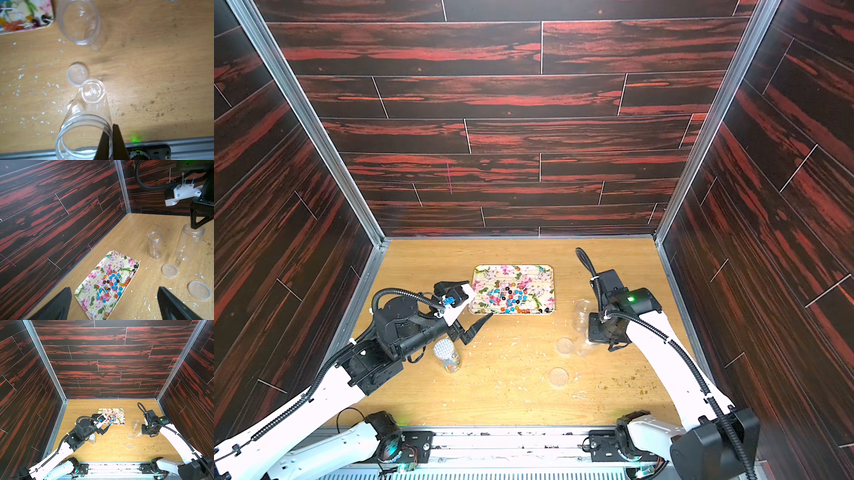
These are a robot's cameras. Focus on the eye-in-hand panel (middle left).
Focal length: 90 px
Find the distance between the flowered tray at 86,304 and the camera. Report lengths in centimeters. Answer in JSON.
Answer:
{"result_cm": 39.2}
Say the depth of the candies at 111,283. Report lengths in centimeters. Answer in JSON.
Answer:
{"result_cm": 41.1}
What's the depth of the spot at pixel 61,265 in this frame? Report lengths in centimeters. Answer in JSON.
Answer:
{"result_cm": 55.6}
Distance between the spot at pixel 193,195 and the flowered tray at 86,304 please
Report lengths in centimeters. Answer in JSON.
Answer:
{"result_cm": 51.5}
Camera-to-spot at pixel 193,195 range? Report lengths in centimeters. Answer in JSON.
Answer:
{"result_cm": 22.1}
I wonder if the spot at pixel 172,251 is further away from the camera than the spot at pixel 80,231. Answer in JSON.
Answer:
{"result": false}
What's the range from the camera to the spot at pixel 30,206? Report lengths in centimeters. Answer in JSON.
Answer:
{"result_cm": 41.4}
